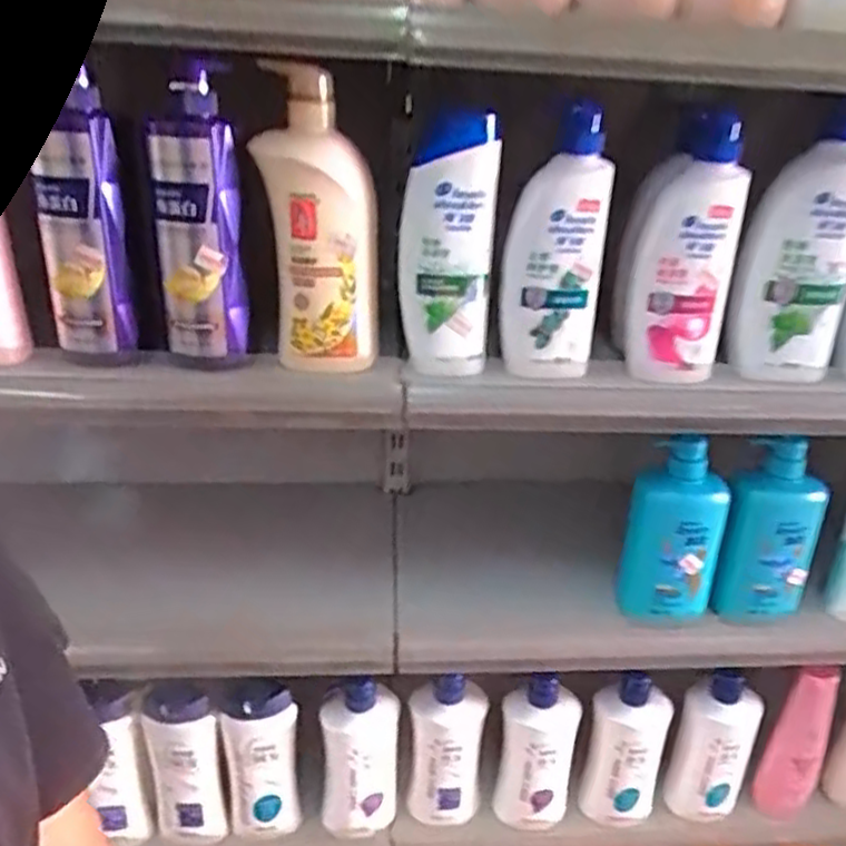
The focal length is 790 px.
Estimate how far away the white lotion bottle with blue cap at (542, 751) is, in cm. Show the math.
Edges: (545, 674), (530, 830)
Actual size ≈ 18.9 cm
Apparent size = √((545 − 530)² + (830 − 674)²) = 157 px
Depth = focal length × actual size / apparent size = 790 × 18.9 / 157 = 95.1 cm
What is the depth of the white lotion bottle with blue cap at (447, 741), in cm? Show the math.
Edges: (449, 674), (445, 826)
Actual size ≈ 18.0 cm
Apparent size = √((449 − 445)² + (826 − 674)²) = 152 px
Depth = focal length × actual size / apparent size = 790 × 18.0 / 152 = 93.6 cm
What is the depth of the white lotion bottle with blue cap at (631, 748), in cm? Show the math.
Edges: (638, 671), (614, 825)
Actual size ≈ 19.1 cm
Apparent size = √((638 − 614)² + (825 − 671)²) = 156 px
Depth = focal length × actual size / apparent size = 790 × 19.1 / 156 = 96.7 cm
